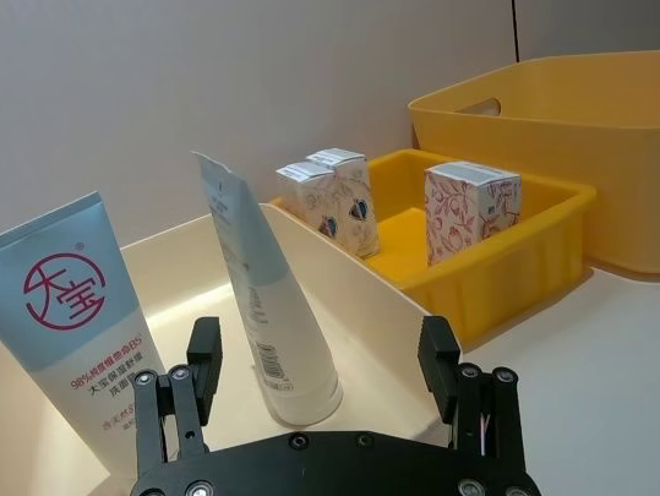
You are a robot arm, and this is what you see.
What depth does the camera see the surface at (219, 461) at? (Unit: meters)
0.117 meters
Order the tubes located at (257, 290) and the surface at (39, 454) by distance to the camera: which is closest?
The tubes located at (257, 290)
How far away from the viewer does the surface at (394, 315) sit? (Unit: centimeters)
28.7 centimeters
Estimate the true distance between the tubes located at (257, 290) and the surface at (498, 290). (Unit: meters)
0.173 meters
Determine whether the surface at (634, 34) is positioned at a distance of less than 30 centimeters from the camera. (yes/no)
No
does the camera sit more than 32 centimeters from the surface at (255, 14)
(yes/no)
Yes
